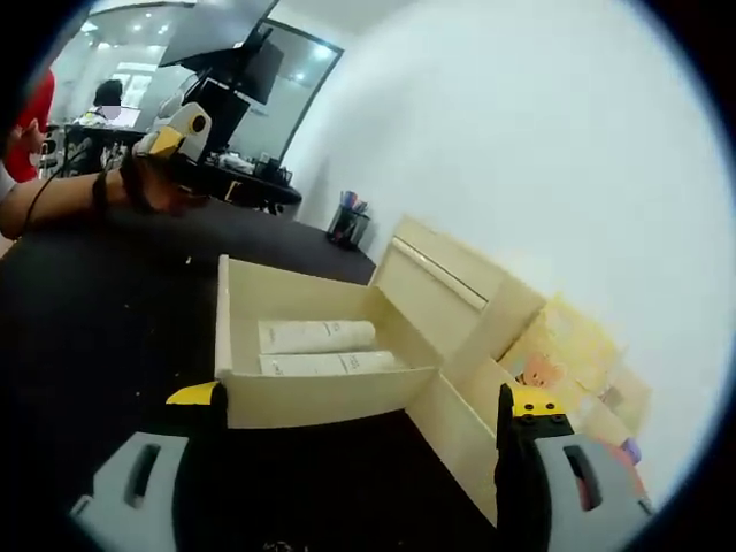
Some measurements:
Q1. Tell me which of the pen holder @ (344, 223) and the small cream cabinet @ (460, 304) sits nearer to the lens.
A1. The small cream cabinet

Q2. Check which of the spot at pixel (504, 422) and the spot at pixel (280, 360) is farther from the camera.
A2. The spot at pixel (280, 360)

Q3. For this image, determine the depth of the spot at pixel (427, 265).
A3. ~0.214 metres

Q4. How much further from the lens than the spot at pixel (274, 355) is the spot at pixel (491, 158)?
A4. ~0.225 metres

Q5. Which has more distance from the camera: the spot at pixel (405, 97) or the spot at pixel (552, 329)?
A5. The spot at pixel (405, 97)

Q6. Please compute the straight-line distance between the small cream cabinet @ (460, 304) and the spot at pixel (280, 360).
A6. ~0.143 metres

